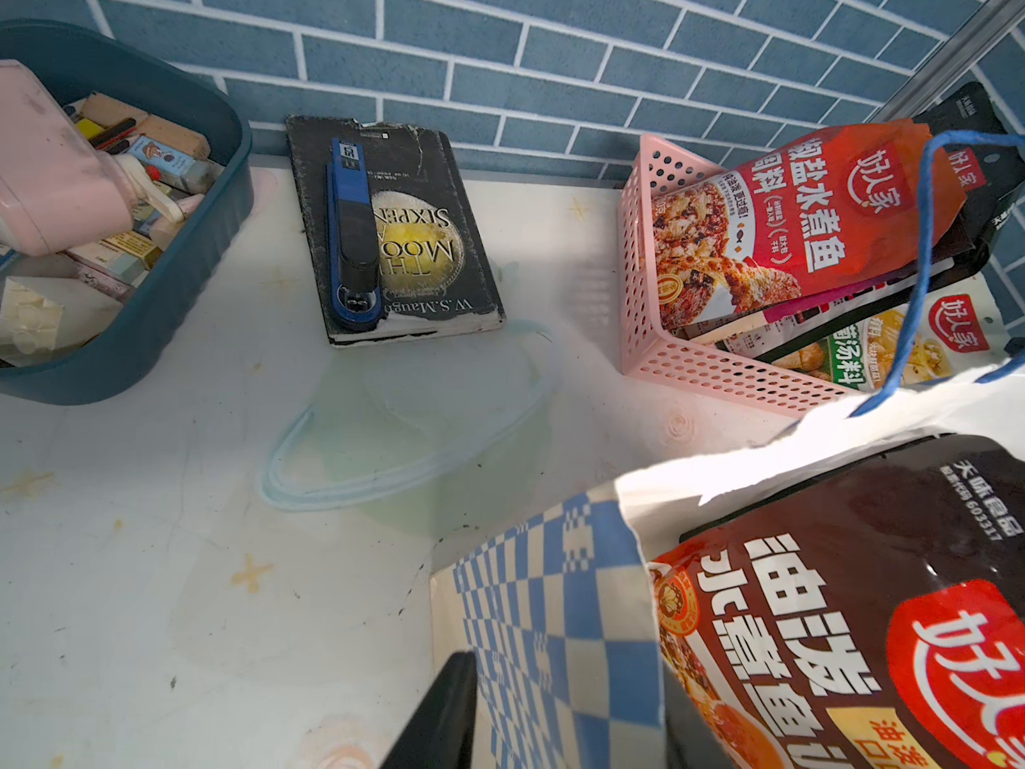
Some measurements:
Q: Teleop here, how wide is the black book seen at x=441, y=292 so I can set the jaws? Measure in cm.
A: 14.8 centimeters
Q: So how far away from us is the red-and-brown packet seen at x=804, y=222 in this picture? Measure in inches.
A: 15.4 inches
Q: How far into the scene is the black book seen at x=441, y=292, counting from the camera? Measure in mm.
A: 381 millimeters
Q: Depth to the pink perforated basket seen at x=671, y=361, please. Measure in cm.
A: 42.1 centimeters
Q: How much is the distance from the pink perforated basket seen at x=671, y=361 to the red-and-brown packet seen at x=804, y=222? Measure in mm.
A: 164 millimeters
